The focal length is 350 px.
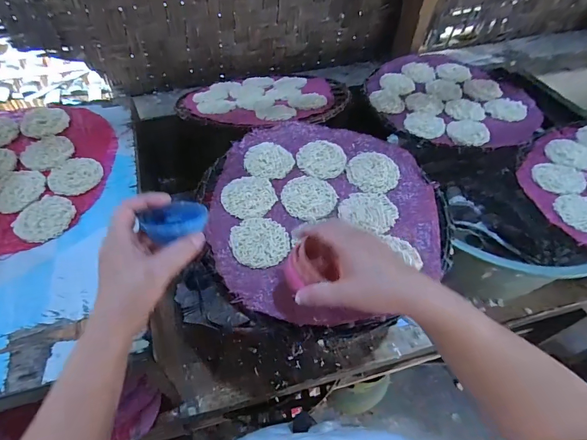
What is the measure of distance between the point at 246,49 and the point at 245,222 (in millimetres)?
610

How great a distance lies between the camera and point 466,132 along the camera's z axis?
738 mm

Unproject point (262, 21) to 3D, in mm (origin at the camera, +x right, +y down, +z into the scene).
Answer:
(-80, -489, 853)

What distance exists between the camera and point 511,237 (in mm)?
838

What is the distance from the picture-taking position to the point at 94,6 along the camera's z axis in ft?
2.32

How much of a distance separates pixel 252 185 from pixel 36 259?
1.021 ft

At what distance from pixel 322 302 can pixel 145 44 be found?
77.8 cm

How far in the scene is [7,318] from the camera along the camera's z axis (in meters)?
0.38

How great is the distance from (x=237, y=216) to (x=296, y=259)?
16.2 cm

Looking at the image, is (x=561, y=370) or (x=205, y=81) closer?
(x=561, y=370)

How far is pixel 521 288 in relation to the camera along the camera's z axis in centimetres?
70.5

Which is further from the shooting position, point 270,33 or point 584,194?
point 270,33

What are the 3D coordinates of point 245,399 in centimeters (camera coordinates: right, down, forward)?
(-7.9, 29.1, 55.7)

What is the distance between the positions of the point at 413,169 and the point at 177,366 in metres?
0.51

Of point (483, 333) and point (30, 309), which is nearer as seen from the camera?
point (483, 333)

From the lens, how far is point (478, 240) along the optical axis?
0.73m

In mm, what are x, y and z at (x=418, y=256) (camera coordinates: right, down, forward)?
(158, 48, 466)

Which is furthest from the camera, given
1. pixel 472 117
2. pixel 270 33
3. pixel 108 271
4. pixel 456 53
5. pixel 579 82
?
pixel 579 82

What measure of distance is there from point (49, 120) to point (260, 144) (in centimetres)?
38.7

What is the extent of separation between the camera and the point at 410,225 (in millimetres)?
498

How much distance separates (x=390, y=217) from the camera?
1.662ft

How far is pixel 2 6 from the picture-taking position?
2.149 feet

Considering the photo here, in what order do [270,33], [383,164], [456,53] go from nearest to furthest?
[383,164] → [270,33] → [456,53]
